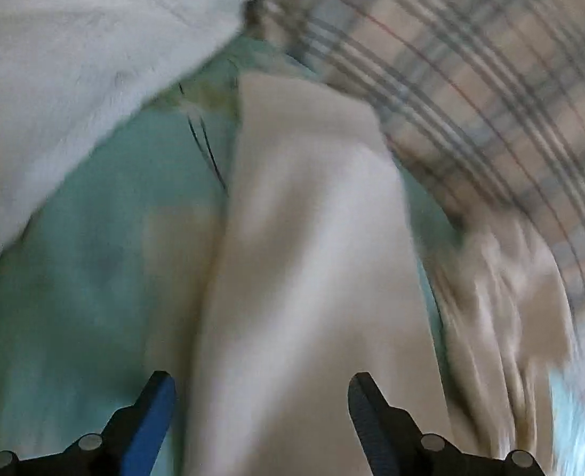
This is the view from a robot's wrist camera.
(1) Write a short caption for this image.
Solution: Gripper approaching assorted fabrics
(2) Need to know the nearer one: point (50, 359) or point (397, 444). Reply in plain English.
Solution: That's point (397, 444).
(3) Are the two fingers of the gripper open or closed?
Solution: Open, spread apart
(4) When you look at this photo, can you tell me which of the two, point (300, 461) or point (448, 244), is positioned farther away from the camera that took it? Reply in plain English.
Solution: Farther: point (448, 244)
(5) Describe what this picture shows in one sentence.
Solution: A blurry close-up of cream, white and plaid fabrics lying on a green surface, with dark gripper fingers visible at the bottom edge.
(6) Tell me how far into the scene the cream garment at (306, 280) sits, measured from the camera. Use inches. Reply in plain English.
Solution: I'd estimate 7 in.
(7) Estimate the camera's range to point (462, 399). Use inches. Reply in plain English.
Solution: About 9 in from the camera.
